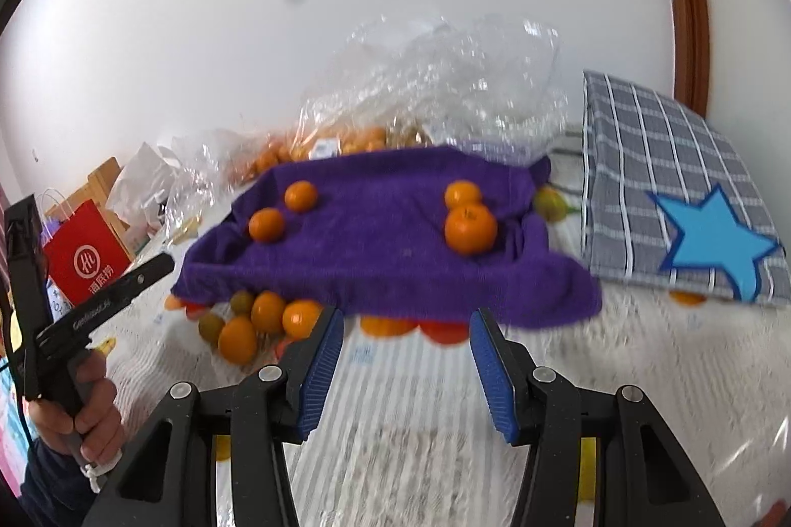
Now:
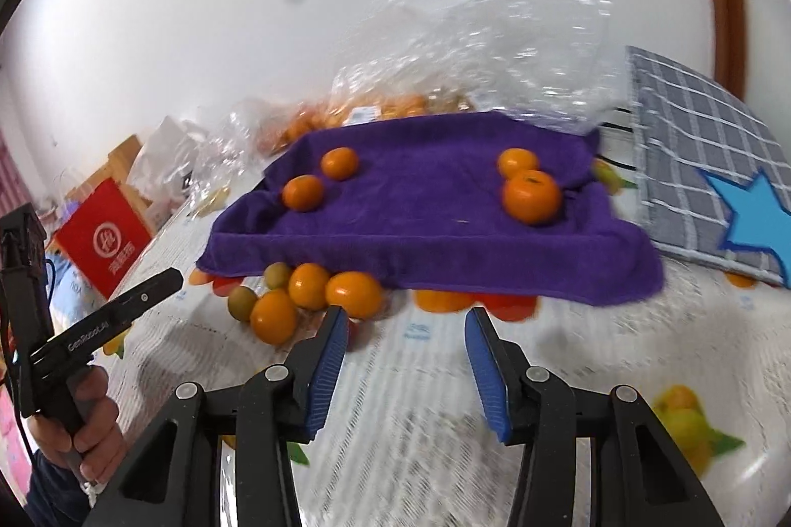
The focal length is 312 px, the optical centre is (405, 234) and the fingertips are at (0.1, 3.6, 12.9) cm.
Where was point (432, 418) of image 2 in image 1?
[372, 431]
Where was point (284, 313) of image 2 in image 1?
[247, 336]
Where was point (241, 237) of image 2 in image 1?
[210, 267]
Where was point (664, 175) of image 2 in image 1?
[608, 199]
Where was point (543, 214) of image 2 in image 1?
[477, 247]
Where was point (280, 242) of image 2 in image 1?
[244, 273]
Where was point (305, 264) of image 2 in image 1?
[265, 292]
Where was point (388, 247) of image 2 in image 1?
[338, 278]
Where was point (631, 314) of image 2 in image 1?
[564, 338]
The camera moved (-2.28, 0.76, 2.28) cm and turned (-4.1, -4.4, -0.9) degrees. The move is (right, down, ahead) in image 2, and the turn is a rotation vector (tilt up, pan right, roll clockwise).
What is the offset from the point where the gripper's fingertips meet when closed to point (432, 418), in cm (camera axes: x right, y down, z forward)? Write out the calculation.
Match in image 1: (372, 431)
Lens distortion: too large to triangulate
Depth ≈ 14.1 cm
Right of the camera ≈ 1.4 cm
Down from the camera ≈ 9.6 cm
From the fingertips = (right, down, depth) - fingertips = (1.4, 9.6, 14.1) - (0.1, 3.6, 12.9) = (1.3, 6.0, 1.2) cm
Would closing now pinch that exact spot? no
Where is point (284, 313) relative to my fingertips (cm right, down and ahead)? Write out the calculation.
Match in image 1: (247, 336)
Lens distortion: too large to triangulate
Depth ≈ 19.2 cm
Right of the camera ≈ -8.1 cm
Down from the camera ≈ 5.2 cm
From the fingertips = (right, down, depth) - fingertips = (-8.1, 5.2, 19.2) - (0.1, 3.6, 12.9) = (-8.2, 1.6, 6.3) cm
Would closing now pinch that exact spot? no
